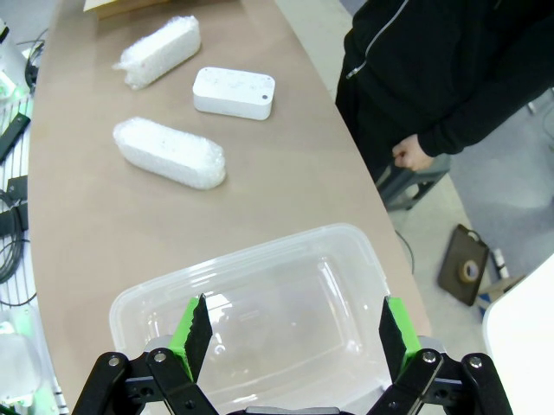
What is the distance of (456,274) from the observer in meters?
1.449

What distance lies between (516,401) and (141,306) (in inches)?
28.94

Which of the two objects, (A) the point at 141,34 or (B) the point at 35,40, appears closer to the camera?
(A) the point at 141,34

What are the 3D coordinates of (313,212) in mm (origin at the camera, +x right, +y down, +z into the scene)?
(57, -3, 494)

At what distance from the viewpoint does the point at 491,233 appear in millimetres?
1617

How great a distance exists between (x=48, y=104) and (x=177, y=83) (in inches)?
11.23

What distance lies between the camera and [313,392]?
399mm

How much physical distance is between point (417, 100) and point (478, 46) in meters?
0.178

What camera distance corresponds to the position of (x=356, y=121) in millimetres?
761

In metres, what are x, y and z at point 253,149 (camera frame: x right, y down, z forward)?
(-0.041, -0.108, 0.516)

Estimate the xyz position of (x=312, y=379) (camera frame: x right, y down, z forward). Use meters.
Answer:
(0.050, 0.242, 0.412)

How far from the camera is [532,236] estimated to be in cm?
168.8

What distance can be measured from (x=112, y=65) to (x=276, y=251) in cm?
52.1

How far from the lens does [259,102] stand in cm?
49.3

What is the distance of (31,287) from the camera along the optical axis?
51.2 centimetres

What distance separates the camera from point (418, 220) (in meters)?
1.536

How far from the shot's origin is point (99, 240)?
0.432 m

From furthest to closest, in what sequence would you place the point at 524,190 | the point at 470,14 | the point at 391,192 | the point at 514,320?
1. the point at 524,190
2. the point at 391,192
3. the point at 514,320
4. the point at 470,14

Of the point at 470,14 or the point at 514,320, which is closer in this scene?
the point at 470,14

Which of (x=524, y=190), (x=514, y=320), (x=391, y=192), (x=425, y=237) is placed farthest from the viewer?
(x=524, y=190)

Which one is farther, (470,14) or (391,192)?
(391,192)

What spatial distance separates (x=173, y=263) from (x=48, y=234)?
23.0 centimetres

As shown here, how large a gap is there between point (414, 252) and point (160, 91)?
1378mm
